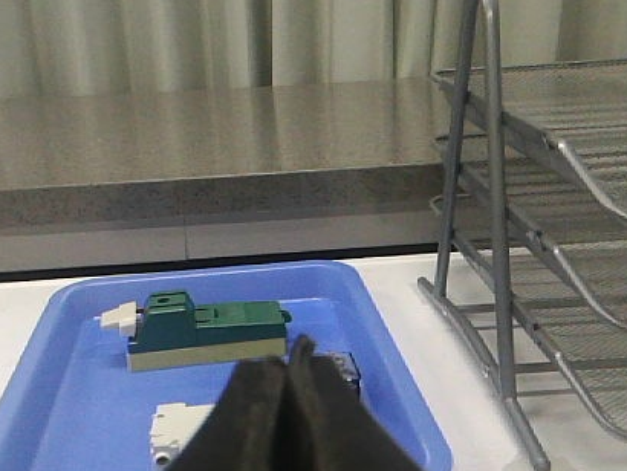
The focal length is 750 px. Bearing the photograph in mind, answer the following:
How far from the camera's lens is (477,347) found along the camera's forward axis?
0.540 m

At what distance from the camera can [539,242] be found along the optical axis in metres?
0.422

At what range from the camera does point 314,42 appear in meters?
1.220

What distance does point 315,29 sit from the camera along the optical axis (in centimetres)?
121.3

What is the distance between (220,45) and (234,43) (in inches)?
1.02

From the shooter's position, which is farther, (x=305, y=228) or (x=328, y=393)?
(x=305, y=228)

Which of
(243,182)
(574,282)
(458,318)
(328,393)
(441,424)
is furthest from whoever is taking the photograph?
(243,182)

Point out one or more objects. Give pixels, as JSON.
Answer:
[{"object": "button", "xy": [347, 372]}]

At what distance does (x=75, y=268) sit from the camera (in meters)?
0.746

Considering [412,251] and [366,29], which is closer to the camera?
[412,251]

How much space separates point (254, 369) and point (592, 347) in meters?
0.483

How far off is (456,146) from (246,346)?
217mm

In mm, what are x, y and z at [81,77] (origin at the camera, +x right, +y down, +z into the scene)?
(-359, -245, 1152)

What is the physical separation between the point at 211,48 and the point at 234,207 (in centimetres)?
53.8

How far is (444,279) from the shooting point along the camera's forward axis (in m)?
0.619

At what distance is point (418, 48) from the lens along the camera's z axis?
3.988ft

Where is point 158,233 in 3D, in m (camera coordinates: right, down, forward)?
(-0.155, -0.002, 0.740)

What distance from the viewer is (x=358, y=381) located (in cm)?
48.5
